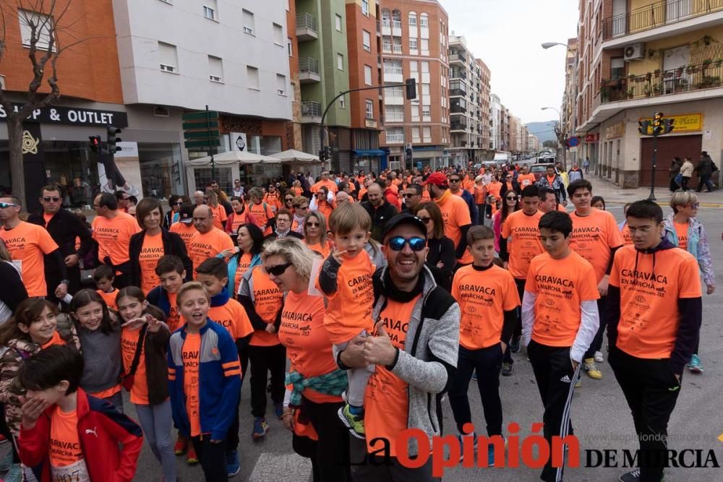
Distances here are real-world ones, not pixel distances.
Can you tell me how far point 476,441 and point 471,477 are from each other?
1.30 feet

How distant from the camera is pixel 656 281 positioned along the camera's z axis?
10.1ft

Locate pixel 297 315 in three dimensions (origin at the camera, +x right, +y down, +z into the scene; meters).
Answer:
(-0.40, 0.46, 2.91)

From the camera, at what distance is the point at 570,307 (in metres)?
3.43

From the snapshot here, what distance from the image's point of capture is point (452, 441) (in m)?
2.90

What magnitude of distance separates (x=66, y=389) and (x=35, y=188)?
56.0 ft

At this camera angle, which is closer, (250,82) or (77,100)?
(77,100)

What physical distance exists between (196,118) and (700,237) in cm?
1189

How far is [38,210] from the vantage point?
53.1ft

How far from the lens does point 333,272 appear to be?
6.98 feet

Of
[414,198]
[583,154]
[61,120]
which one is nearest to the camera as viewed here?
[414,198]

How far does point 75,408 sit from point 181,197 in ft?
26.1

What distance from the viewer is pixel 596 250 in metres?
4.69

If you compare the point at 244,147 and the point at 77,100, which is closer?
the point at 77,100

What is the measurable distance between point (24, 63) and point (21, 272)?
1450 centimetres

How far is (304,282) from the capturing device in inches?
117

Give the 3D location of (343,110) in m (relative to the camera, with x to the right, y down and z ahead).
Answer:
(-1.45, -10.73, 38.44)

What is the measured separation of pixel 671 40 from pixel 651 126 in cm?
749

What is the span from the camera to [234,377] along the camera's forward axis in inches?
123

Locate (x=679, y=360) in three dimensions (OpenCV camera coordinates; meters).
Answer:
(1.97, 0.74, 2.91)

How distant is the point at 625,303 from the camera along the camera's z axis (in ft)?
10.7

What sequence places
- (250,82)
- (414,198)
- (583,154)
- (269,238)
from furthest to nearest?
(583,154)
(250,82)
(414,198)
(269,238)
